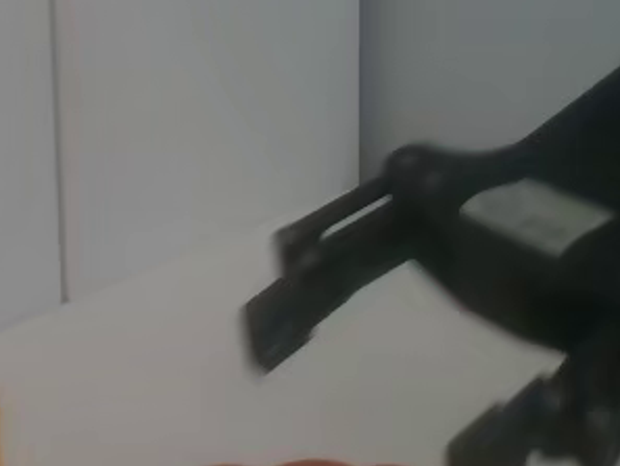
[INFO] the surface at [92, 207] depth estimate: 0.710 meters
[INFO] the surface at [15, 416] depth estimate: 0.562 meters
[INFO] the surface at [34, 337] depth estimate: 0.658 meters
